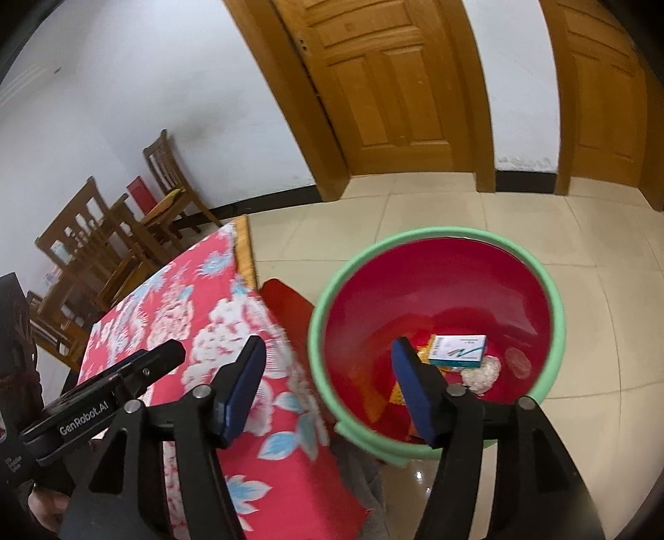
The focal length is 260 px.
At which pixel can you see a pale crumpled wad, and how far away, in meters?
[482, 374], 0.323 meters

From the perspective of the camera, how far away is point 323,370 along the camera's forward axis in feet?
0.750

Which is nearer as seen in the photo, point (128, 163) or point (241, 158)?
point (241, 158)

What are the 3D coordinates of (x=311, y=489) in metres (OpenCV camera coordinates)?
(-0.013, 0.156, 0.137)

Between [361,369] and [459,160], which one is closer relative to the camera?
[361,369]

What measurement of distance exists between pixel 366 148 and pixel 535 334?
1455 millimetres

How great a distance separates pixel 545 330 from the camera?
0.521ft

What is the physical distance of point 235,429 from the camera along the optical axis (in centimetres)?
7.0

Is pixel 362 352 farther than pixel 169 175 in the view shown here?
No

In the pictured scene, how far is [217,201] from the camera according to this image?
5.984 feet

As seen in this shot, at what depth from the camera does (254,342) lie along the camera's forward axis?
0.108 m

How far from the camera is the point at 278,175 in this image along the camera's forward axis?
148.0cm

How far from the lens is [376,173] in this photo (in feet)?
4.924

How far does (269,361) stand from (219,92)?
4.996 feet

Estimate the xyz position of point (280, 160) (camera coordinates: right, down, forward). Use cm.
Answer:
(-29.3, -67.7, 138.3)

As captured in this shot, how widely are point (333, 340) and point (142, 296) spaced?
0.438 meters

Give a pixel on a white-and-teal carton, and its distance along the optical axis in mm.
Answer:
(457, 351), 349 mm

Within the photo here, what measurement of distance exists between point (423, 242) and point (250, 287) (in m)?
0.218

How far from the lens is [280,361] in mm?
228
